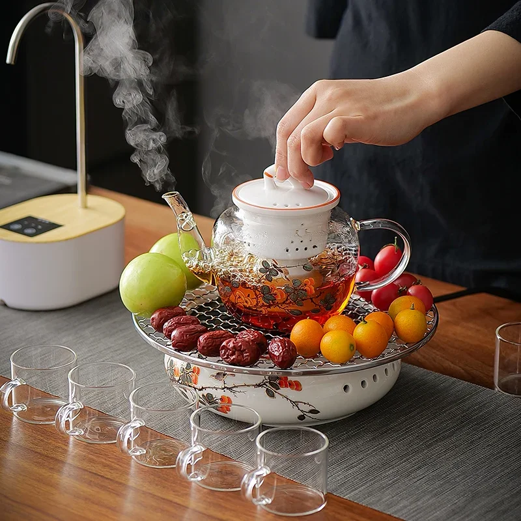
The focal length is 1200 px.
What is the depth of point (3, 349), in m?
1.147
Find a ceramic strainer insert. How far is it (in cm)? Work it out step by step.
Position in the image: (285, 217)
Endpoints: (234, 203), (327, 225)
Size in pixels = sqrt((327 - 234)**2 + (225 - 203)**2) = 96 px
True size ~ 7.9 cm
Depth = focal length * true size / size in pixels = 1200 * 7.9 / 96 = 98.8 cm
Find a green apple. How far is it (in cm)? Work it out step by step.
Position in the image: (152, 284)
Endpoints: (120, 295), (183, 272)
Size in pixels = sqrt((183 - 120)**2 + (295 - 272)**2) = 67 px
True size ~ 5.9 cm
Depth = focal length * true size / size in pixels = 1200 * 5.9 / 67 = 105.7 cm
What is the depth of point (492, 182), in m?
1.376
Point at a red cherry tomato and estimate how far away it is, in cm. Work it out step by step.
Position in the image: (387, 258)
Endpoints: (377, 273), (396, 239)
Size in pixels = sqrt((396 - 377)**2 + (273 - 239)**2) = 39 px
True size ~ 3.6 cm
Depth = focal length * true size / size in pixels = 1200 * 3.6 / 39 = 110.8 cm
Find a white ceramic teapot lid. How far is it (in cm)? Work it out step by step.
Position in the image: (284, 196)
Endpoints: (232, 195), (338, 198)
Size in pixels = sqrt((338 - 232)**2 + (198 - 195)**2) = 106 px
True size ~ 9.0 cm
Depth = focal length * true size / size in pixels = 1200 * 9.0 / 106 = 101.9 cm
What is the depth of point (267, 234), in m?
0.999
